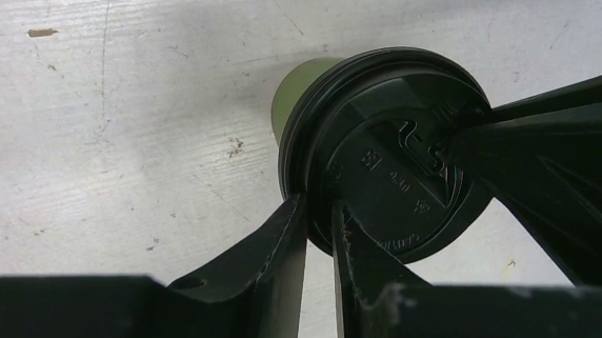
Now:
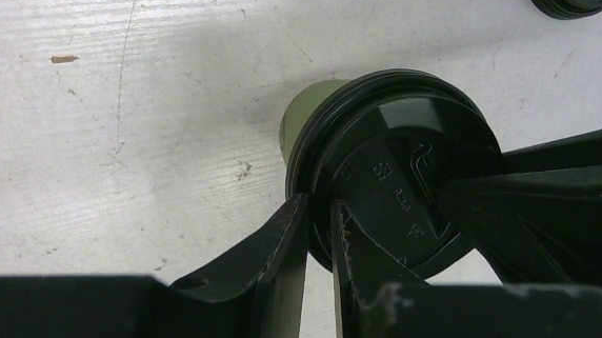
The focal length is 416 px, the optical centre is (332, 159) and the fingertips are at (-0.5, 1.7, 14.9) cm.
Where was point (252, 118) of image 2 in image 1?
[242, 93]
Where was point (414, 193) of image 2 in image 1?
[410, 171]
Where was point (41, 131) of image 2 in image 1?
[22, 109]
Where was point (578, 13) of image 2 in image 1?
out of view
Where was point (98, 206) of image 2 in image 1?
[85, 186]
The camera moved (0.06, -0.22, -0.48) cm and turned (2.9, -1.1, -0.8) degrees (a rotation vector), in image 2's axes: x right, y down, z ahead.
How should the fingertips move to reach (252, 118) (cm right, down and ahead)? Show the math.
Same point in image 1: (242, 93)
Lens distortion: small
With the camera's turn undone = (242, 93) rotated by (-2.9, 1.1, 0.8) degrees = (252, 113)
Parallax in y = 113 - 118 = -5 px, too small to triangulate
Depth ≈ 25.0 cm
Right of the camera = (x - centre x) · depth / focal length = (252 - 332) · 25.0 / 416 = -4.8 cm
Down from the camera = (y - centre y) · depth / focal length = (118 - 159) · 25.0 / 416 = -2.5 cm
From the fingertips = (right, down, depth) - fingertips = (-4.8, -2.5, 25.0) - (-0.5, 1.7, 14.9) = (-4.3, -4.2, 10.1) cm
Between the fingers? no
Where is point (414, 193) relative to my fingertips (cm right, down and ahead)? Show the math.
Same point in image 1: (410, 171)
Lens distortion: small
With the camera's turn undone = (410, 171) rotated by (-2.9, 1.1, 0.8) degrees = (418, 193)
Parallax in x = 418 - 414 = 4 px, too small to triangulate
Depth ≈ 16.0 cm
Right of the camera = (x - centre x) · depth / focal length = (414 - 332) · 16.0 / 416 = 3.2 cm
Down from the camera = (y - centre y) · depth / focal length = (193 - 159) · 16.0 / 416 = 1.3 cm
From the fingertips = (right, down, depth) - fingertips = (3.2, 1.3, 16.0) - (-0.5, 1.7, 14.9) = (3.7, -0.4, 1.1) cm
Between the fingers? maybe
